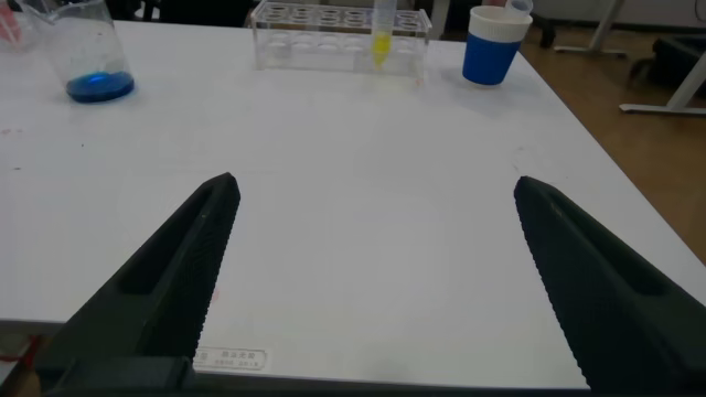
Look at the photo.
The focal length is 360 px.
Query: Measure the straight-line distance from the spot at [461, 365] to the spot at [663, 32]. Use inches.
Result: 174.0 inches.
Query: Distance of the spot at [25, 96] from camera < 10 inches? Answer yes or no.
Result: No.
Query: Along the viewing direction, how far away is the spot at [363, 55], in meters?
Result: 0.511 meters.
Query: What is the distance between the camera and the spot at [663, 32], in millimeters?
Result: 3228 millimeters.
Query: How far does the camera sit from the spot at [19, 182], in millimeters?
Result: 318 millimeters.
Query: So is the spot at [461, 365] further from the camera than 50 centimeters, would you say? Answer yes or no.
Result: No.
